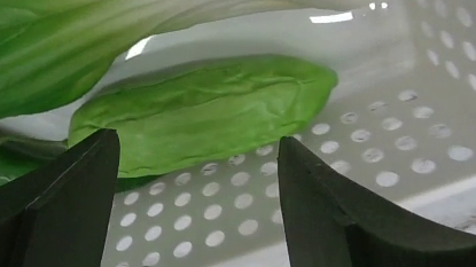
depth to the dark green vegetable @ x=181, y=117 (millimeters): 194
sideways alignment to the dark green vegetable @ x=181, y=117 (millimeters): 8 left
required lateral move for the white basket @ x=442, y=108: right
end effector to the white basket @ x=442, y=108 axial (millimeters): 41
